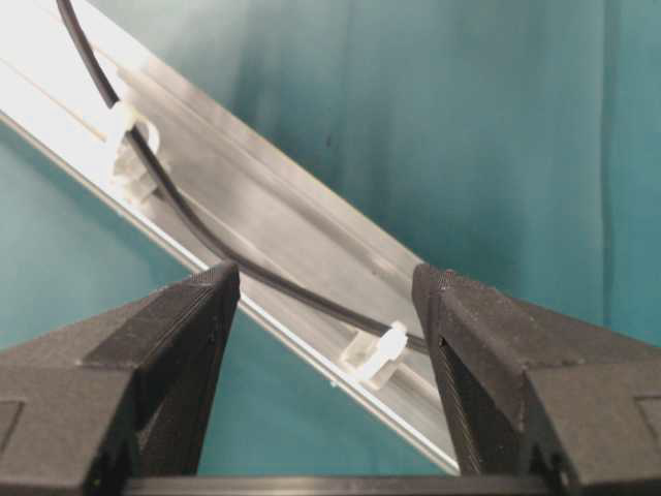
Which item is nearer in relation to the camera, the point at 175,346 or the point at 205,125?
the point at 175,346

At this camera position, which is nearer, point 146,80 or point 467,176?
point 146,80

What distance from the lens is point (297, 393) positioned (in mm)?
285

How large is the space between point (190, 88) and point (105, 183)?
6.0 centimetres

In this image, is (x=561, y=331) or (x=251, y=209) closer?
(x=561, y=331)

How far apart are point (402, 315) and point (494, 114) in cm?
12.5

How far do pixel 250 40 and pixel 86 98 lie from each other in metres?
0.085

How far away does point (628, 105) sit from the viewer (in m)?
0.346

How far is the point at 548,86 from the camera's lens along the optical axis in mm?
343

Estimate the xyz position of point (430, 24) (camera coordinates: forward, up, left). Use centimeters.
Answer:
(34.4, 12.0, -5.3)

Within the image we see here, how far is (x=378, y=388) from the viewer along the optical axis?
261 mm

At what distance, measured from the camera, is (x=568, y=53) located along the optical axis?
0.350 meters

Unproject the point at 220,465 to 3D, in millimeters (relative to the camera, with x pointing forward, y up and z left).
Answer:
(273, -85, 43)

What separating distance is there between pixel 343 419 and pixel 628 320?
0.469 ft

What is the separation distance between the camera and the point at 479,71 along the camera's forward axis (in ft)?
1.115

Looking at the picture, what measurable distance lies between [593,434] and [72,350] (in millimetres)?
72

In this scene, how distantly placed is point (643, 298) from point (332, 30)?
0.654ft

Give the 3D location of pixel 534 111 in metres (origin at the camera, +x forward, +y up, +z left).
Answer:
(0.338, 0.074, -0.104)

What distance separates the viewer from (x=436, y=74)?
1.102ft

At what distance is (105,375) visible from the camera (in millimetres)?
91

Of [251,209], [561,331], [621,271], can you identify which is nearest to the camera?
[561,331]

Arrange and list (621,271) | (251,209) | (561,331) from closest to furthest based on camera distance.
(561,331) → (251,209) → (621,271)

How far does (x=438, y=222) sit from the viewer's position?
31.5 cm
